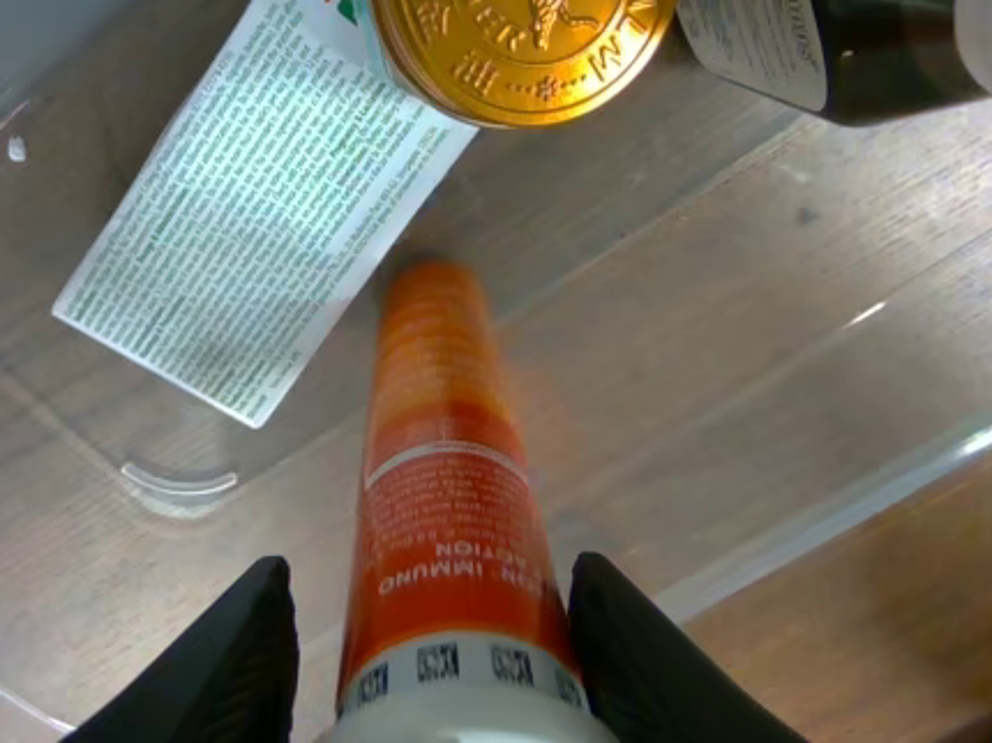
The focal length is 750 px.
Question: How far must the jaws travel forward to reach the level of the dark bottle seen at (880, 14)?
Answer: 3.7 centimetres

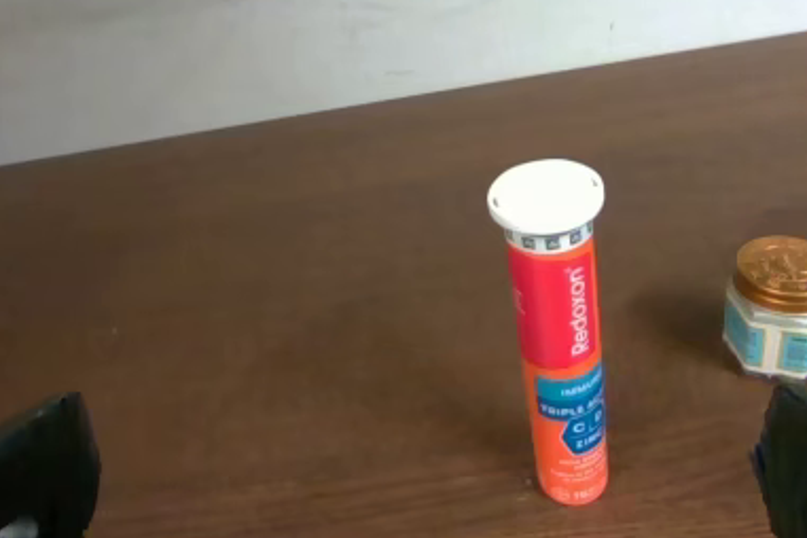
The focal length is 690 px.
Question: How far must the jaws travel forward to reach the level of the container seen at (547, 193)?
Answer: 10.8 centimetres

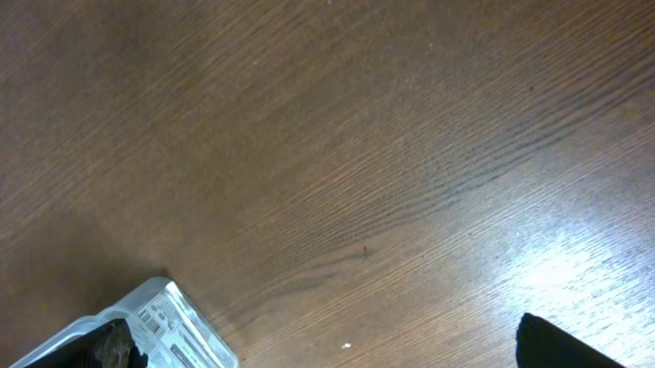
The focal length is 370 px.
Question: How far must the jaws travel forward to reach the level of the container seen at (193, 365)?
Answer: 12.2 centimetres

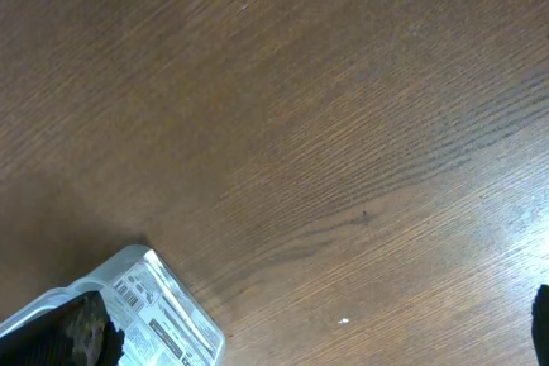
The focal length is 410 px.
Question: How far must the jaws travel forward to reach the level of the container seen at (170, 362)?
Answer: 10.6 centimetres

